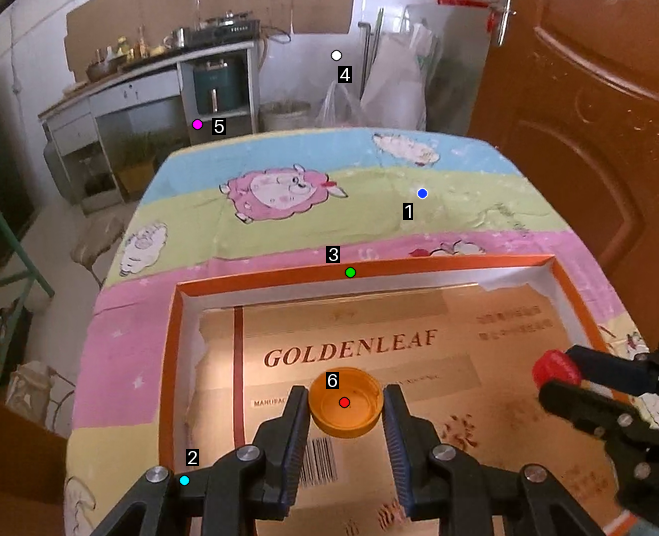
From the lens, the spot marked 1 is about 31.9 centimetres away.
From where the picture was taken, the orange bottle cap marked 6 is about 11.1 centimetres away.
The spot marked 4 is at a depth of 148.6 centimetres.
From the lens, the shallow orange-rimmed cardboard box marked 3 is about 20.0 centimetres away.
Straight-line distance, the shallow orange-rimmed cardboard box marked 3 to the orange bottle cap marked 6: 10.2 centimetres.
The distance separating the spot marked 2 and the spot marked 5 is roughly 162.0 centimetres.
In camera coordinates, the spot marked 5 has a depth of 132.8 centimetres.
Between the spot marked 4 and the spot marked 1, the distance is 165.6 centimetres.
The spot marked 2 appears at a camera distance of 6.2 centimetres.
